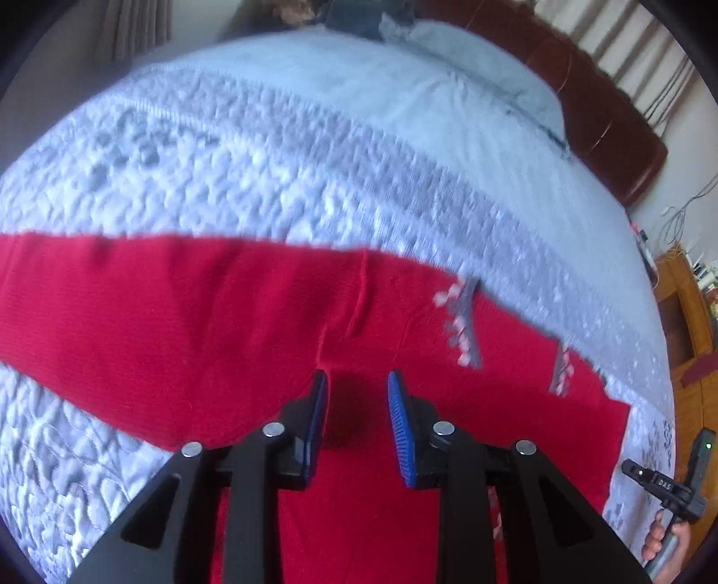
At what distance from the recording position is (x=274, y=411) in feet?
0.475

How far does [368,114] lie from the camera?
1.150 ft

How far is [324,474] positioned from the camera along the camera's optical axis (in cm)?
13.9

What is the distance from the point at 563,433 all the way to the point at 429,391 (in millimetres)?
189

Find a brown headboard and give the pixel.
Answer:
[597, 112]

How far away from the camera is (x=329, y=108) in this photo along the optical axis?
0.321 meters

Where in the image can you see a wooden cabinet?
[687, 315]

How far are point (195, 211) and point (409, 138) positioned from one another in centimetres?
32.0

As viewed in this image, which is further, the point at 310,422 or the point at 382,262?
the point at 382,262

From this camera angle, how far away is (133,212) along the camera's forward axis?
0.160 m

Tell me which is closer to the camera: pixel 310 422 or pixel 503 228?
pixel 310 422

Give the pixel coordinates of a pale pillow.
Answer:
[490, 66]

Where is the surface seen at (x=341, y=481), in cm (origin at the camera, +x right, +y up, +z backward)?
(-1.0, -10.5, -14.0)

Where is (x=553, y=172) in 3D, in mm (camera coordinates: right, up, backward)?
(555, 379, -569)

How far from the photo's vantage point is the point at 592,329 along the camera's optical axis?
12.89 inches

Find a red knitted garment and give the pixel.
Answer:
(225, 324)

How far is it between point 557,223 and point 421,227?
380 mm

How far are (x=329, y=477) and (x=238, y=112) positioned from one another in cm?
38.5

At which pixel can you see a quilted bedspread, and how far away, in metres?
(202, 171), 0.202 metres

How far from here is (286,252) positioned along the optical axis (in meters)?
0.193

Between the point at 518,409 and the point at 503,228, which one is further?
the point at 503,228

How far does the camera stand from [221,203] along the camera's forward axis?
195 millimetres
